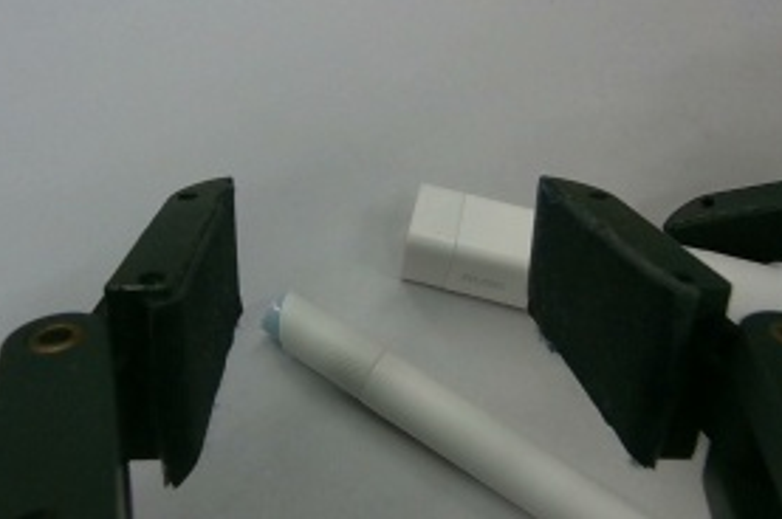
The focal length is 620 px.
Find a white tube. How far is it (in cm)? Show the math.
Location: (532, 480)
Edges: (435, 446), (464, 401)
Span in the image = sqrt((464 - 435)^2 + (446 - 401)^2) = 54 px
Physical span ≈ 1.1 cm
Distance = focal length * physical span / span in the image = 620 * 1.1 / 54 = 12.6 cm
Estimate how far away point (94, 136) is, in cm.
18.9
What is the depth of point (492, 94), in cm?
21.0
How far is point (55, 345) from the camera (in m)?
0.065
